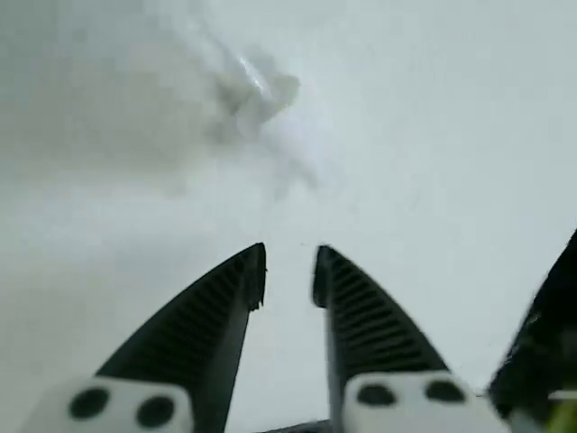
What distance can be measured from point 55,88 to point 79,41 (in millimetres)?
17

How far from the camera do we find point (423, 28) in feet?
0.52

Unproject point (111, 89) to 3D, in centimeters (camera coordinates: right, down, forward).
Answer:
(-6.1, -4.1, 13.3)

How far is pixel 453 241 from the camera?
224 mm

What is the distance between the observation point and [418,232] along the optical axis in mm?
209

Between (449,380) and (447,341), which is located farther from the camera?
(447,341)

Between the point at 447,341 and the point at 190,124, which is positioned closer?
the point at 190,124

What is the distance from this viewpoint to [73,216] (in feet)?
0.48

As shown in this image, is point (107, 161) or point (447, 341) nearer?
point (107, 161)

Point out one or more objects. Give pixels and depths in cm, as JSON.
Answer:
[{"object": "table", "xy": [433, 162], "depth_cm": 19.3}]

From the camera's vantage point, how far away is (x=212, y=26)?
13.1 cm

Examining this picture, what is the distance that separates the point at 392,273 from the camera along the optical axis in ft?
0.70

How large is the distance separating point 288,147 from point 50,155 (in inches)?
3.23

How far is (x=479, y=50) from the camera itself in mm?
175

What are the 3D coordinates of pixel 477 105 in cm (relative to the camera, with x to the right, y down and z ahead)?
(8.3, -5.1, 18.8)

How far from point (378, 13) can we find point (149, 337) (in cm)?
13.3

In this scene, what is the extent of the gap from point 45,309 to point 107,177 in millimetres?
58

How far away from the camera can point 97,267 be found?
0.16m
